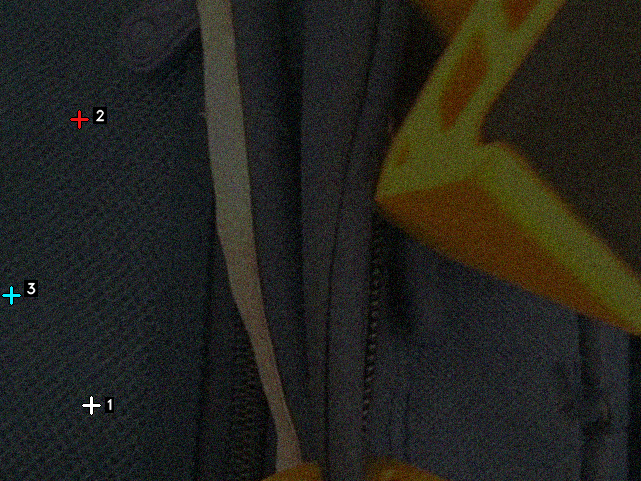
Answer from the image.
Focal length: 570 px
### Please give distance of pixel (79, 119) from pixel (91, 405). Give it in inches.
2.3

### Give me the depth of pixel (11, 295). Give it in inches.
4.4

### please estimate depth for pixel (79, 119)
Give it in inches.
4.8

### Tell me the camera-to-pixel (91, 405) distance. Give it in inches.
4.2

